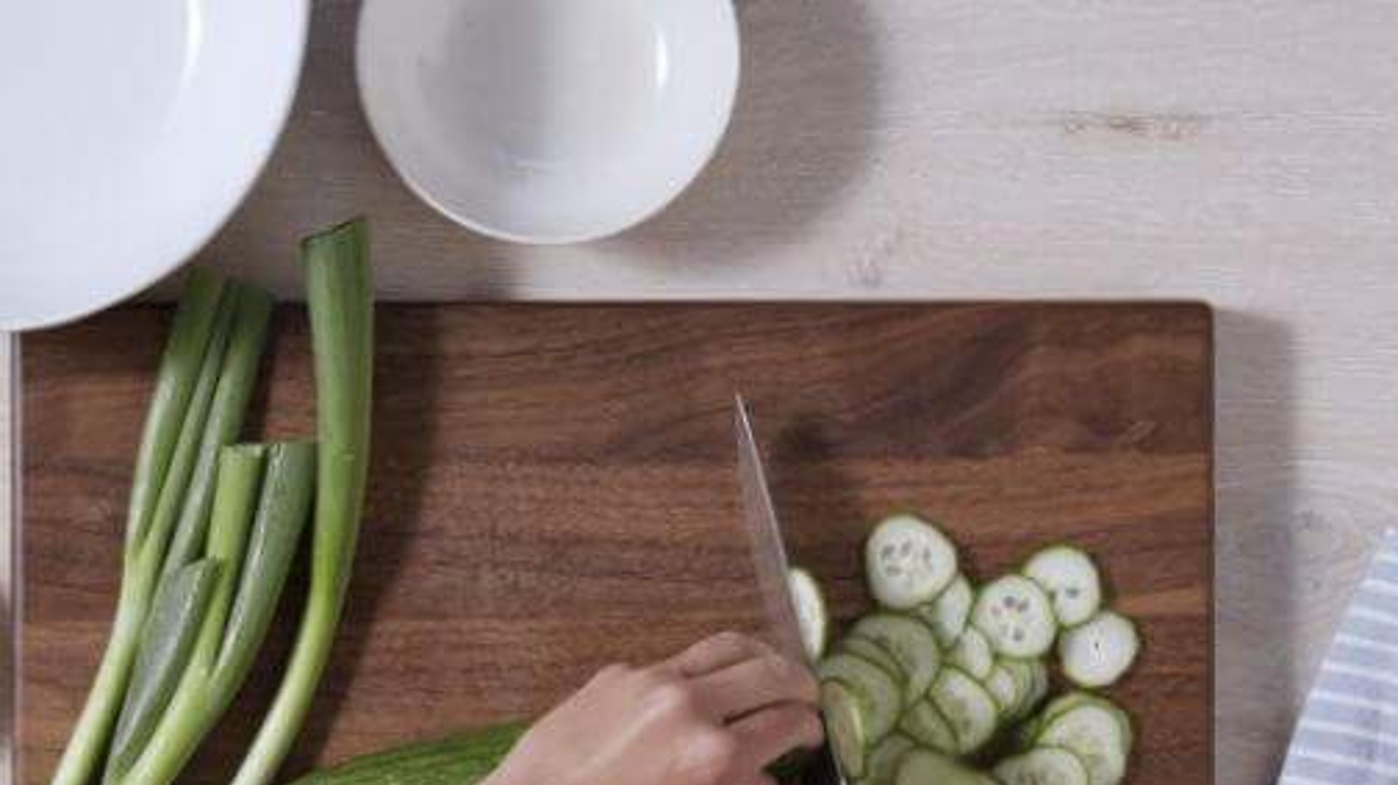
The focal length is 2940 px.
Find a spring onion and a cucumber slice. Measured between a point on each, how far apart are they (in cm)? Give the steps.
Spring onion: at (317, 622), depth ≈ 111.8 cm
Cucumber slice: at (1091, 744), depth ≈ 114.5 cm
Difference across the image ≈ 30.2 cm
Depth difference = 114.5 − 111.8 = 2.7 cm
Total distance = √(difference across the image² + depth difference²) = √(30.2² + 2.7²) = 30.3 cm
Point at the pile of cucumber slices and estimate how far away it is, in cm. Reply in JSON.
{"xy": [988, 714], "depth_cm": 114.2}
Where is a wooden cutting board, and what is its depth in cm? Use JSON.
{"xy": [642, 570], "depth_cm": 114.8}
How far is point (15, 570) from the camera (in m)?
1.140
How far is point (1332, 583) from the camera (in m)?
1.183
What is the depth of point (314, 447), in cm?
112.3
